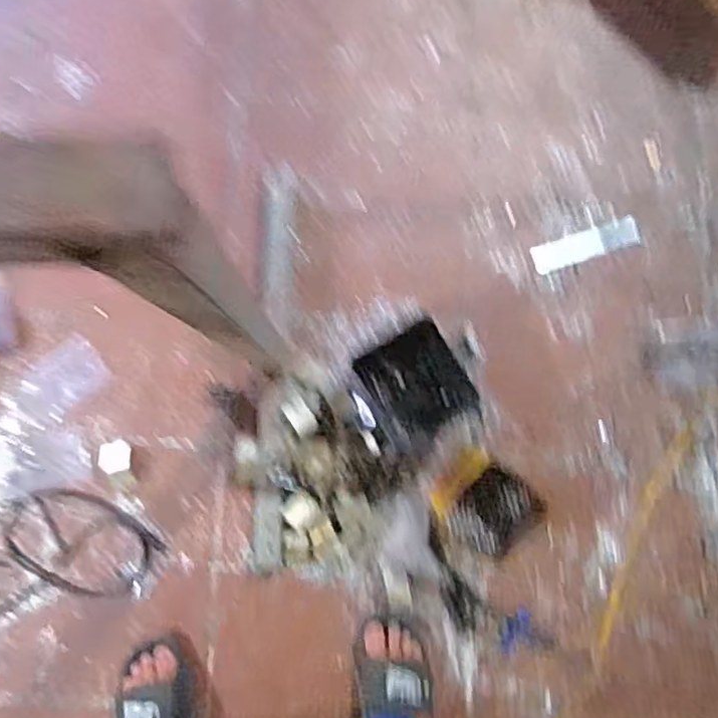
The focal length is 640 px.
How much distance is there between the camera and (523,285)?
3.543 ft

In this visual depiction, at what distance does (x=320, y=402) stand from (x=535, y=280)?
411 mm

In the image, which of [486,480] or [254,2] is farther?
[254,2]

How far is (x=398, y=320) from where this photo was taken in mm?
1058

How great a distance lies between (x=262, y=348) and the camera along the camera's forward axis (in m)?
1.02

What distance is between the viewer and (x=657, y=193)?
1111mm

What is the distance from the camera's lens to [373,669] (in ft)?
3.22

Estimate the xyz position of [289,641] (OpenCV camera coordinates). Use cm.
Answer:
(-11.2, 44.1, 104.5)

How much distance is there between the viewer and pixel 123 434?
40.54 inches

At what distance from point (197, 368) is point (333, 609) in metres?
0.44

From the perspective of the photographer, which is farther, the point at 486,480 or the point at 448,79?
the point at 448,79

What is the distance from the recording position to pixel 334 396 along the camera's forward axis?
40.45 inches

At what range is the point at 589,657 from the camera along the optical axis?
1.07 metres

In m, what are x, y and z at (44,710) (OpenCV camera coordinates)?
(-0.487, 0.537, 1.012)

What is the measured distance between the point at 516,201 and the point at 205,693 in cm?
93.8

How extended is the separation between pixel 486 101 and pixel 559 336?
0.43m

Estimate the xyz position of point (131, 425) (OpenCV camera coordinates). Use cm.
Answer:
(-37.0, 10.3, 103.2)

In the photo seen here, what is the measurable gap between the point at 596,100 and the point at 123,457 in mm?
1001

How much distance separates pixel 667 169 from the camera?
3.642 ft

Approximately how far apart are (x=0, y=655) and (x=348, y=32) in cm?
117.0
